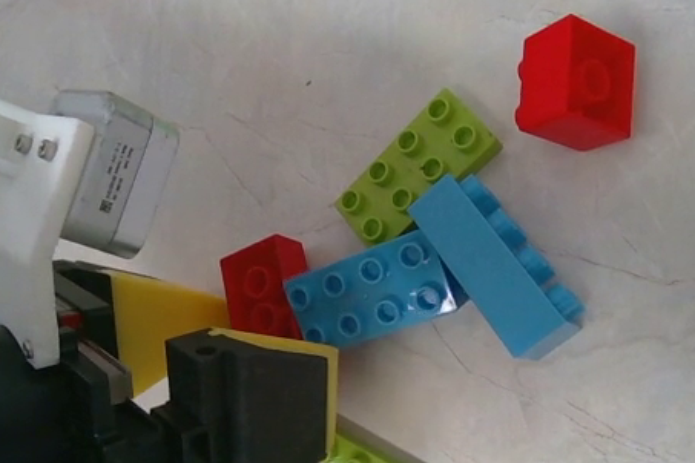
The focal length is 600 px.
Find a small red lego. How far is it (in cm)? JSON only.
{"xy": [577, 66], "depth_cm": 18.3}
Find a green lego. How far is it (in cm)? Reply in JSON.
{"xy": [444, 140], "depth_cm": 22.8}
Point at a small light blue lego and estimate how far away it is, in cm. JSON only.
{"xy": [533, 311], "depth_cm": 18.4}
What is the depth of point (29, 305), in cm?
16.3
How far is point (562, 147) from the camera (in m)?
0.214
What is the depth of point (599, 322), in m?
0.203
